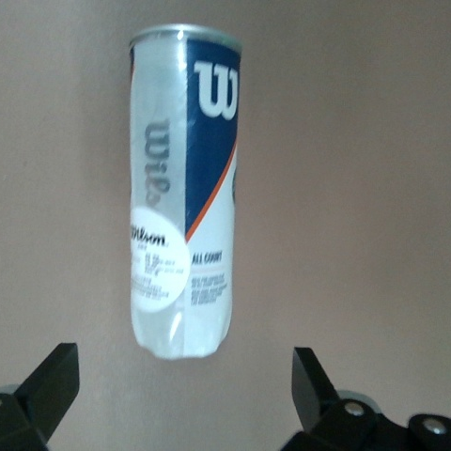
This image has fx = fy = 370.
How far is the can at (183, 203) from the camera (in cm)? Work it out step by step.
Physical span ≈ 21.1 cm
Edges: (182, 357), (186, 25)
Span in the image = √((186 - 182)² + (357 - 25)²) = 332 px
Distance from the camera = focal length · physical span / span in the image = 370 · 21.1 / 332 = 23.5 cm
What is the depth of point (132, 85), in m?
0.232
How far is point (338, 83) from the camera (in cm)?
30.7
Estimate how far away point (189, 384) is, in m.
0.330
